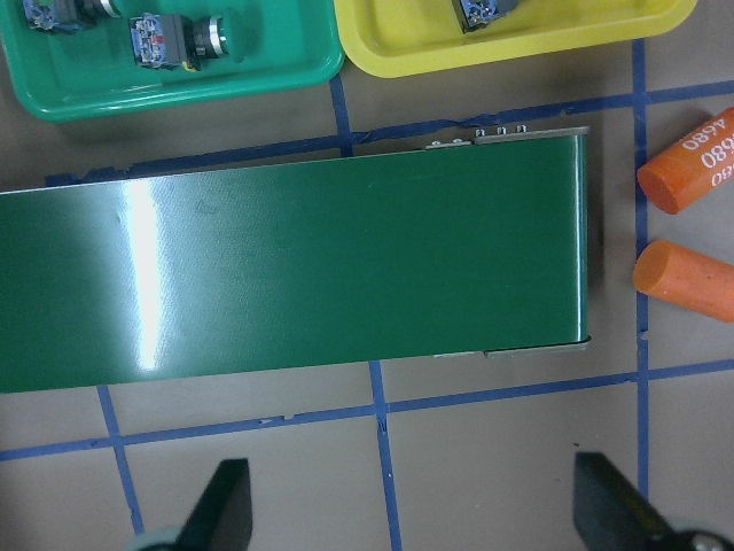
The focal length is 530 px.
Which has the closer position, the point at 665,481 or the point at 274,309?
the point at 274,309

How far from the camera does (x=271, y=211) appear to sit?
375mm

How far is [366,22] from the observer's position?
1.316 ft

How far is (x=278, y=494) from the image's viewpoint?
1.656 ft

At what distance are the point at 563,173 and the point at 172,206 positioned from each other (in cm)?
27.4

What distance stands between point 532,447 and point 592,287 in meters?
0.158

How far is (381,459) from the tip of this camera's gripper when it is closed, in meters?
0.355

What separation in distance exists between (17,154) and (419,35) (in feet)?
1.103

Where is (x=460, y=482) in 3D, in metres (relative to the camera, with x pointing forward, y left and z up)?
(0.503, -0.086, -0.195)

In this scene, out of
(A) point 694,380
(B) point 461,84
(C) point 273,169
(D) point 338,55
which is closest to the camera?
(C) point 273,169

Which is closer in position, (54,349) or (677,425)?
(54,349)

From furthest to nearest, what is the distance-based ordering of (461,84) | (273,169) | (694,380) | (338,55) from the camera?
(694,380), (461,84), (338,55), (273,169)

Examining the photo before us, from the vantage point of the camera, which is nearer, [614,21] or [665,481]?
[614,21]

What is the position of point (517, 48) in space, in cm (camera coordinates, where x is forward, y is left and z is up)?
(38.6, -10.8, 16.4)

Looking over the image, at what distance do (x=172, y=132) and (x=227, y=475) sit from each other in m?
0.358

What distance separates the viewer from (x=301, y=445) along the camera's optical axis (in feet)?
1.618

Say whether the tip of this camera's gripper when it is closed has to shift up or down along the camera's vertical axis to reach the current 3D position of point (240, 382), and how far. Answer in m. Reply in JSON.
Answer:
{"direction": "down", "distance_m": 0.039}

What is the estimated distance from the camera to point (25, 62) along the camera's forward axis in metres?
0.396

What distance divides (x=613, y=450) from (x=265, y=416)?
324 millimetres

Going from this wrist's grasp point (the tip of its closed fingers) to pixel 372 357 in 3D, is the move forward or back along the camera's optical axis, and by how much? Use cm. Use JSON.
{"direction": "forward", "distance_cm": 23.6}

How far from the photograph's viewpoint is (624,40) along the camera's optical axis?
0.387 meters

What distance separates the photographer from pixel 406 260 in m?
0.383

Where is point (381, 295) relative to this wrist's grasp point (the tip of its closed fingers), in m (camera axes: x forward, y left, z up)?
(0.228, 0.003, 0.043)

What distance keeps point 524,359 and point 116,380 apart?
33.7 centimetres

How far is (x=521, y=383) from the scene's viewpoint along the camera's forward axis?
1.577 ft

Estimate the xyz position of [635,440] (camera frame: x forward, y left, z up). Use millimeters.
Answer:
(494, -247, -153)

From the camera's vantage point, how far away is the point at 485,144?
0.362 m
